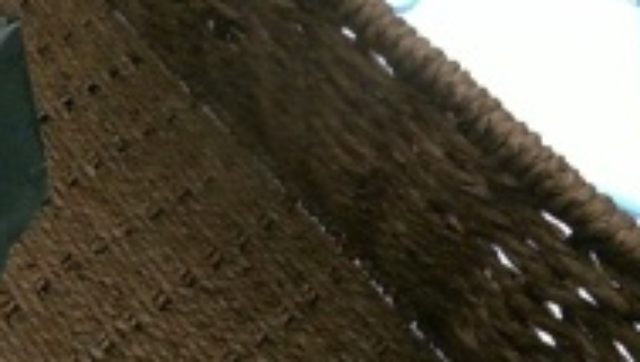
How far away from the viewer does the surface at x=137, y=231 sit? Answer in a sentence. In camera coordinates, the surface at x=137, y=231 has a depth of 0.233 m.
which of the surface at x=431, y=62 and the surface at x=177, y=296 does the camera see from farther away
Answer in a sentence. Between the surface at x=431, y=62 and the surface at x=177, y=296, the object deeper in the scene is the surface at x=177, y=296.
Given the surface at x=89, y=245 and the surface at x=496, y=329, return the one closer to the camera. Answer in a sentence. Comparing the surface at x=89, y=245 and the surface at x=496, y=329, the smaller distance from the camera belongs to the surface at x=496, y=329.
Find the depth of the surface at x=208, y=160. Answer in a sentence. The camera is separated from the surface at x=208, y=160 by 0.244 m.
